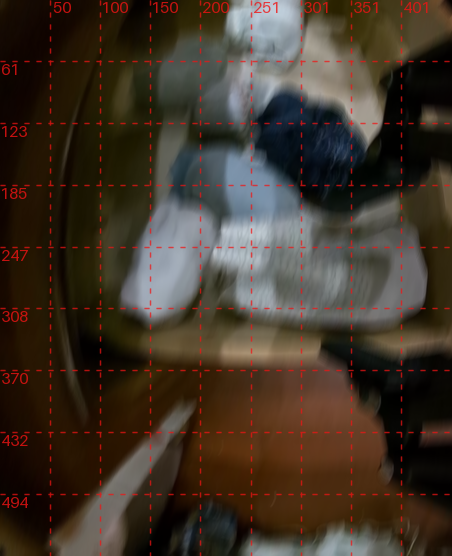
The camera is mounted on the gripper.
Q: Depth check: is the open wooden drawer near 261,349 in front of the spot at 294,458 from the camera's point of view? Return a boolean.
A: True
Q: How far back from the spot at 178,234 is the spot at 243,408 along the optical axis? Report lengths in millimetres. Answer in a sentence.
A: How much farther the spot at 243,408 is than the spot at 178,234 from the camera: 322 mm.
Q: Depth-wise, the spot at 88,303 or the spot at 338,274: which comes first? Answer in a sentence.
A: Comparing how far the spot at 88,303 and the spot at 338,274 are from the camera, the nearer is the spot at 338,274.
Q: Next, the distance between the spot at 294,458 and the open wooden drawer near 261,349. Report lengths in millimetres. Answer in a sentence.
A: The Euclidean distance from the spot at 294,458 to the open wooden drawer near 261,349 measures 532 mm.
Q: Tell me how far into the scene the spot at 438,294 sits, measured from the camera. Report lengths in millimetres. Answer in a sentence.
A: From where the picture was taken, the spot at 438,294 is about 106 mm away.
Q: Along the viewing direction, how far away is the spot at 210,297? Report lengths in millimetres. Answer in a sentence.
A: The camera sees the spot at 210,297 at a depth of 196 mm.
